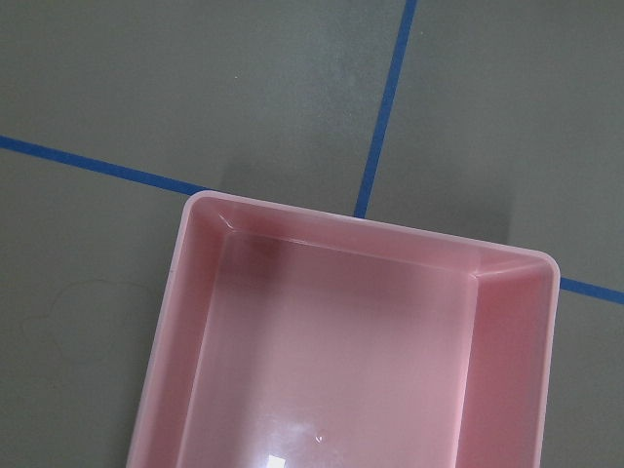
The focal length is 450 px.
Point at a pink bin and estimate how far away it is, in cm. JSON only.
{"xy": [324, 340], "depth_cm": 37.5}
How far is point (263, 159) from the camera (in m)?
0.40
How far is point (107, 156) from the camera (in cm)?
39.2
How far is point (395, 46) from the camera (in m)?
0.41
